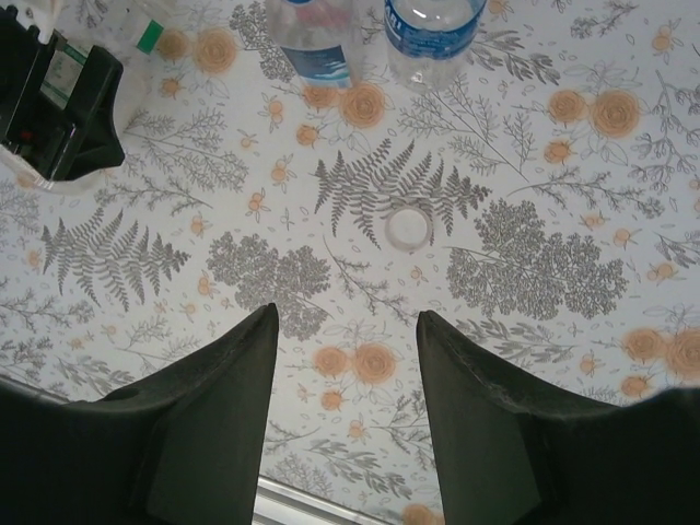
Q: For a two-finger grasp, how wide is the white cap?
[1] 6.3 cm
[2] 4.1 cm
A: [2]
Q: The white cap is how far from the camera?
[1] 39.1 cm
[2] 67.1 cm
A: [1]
